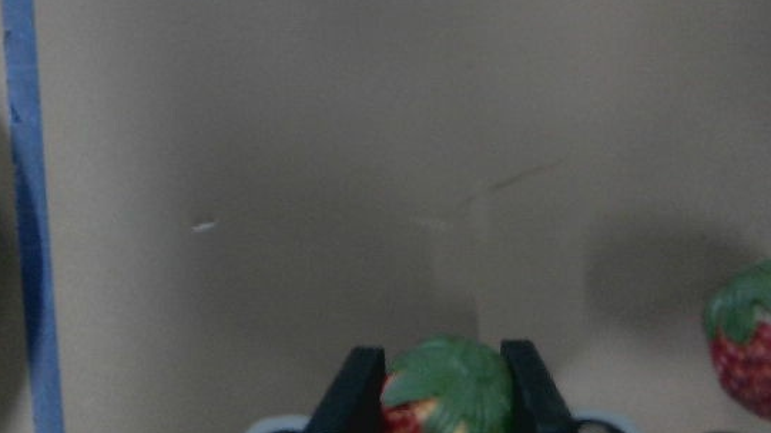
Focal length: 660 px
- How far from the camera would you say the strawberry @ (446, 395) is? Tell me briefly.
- The distance between the lens and the strawberry @ (446, 395) is 5.4 in.
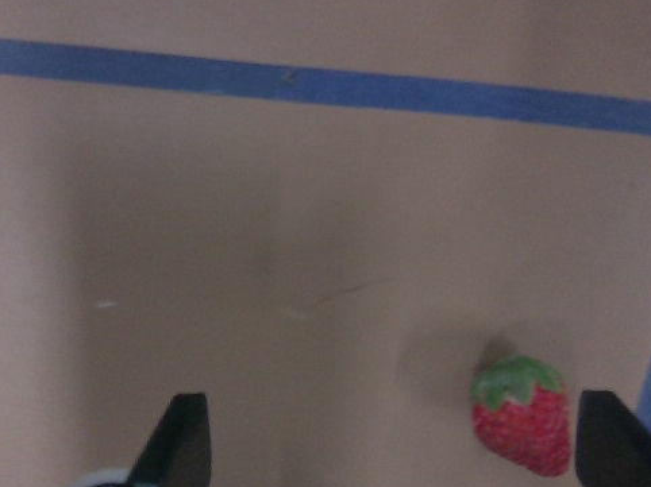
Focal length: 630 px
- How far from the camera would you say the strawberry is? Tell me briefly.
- The distance between the lens and the strawberry is 7.4 in.
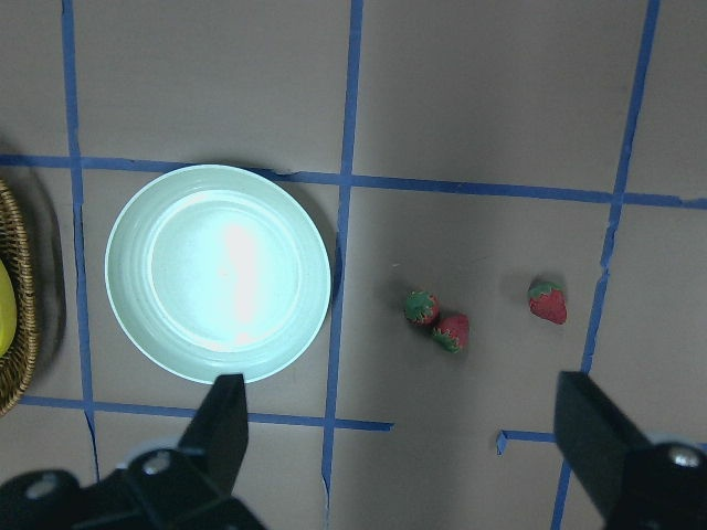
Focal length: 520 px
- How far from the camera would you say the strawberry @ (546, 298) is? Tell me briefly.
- The distance between the lens and the strawberry @ (546, 298) is 17.4 in.
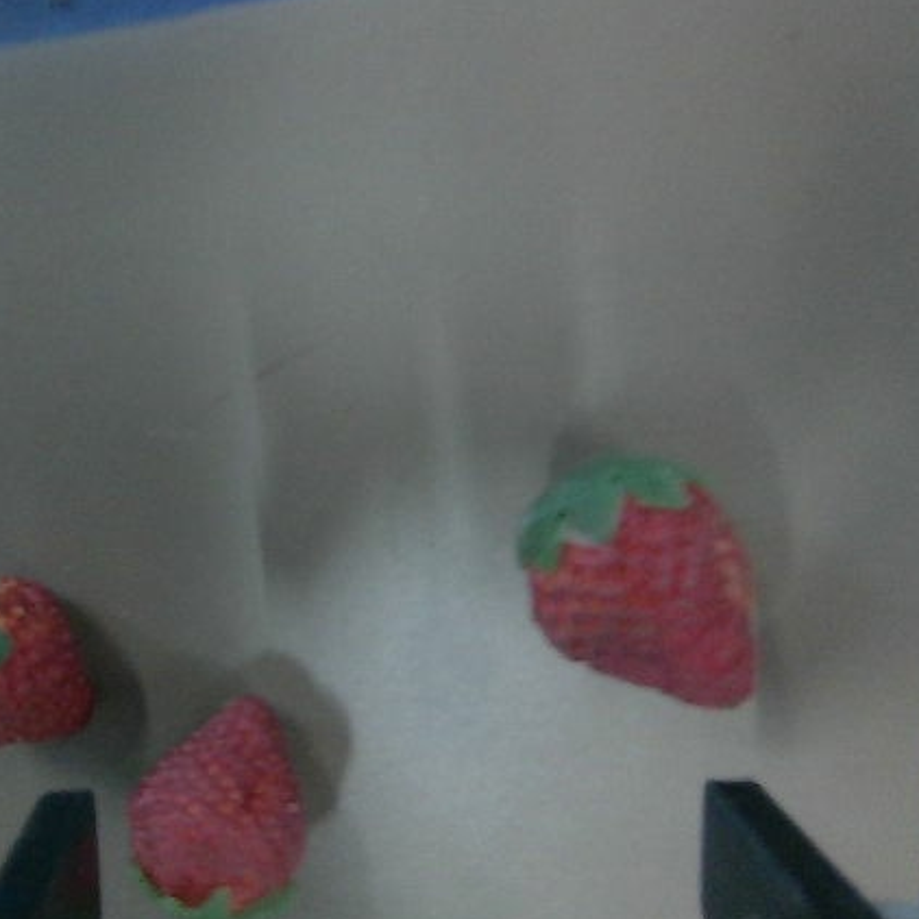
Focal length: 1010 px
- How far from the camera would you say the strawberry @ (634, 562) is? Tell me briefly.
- The distance between the lens and the strawberry @ (634, 562) is 5.4 in.
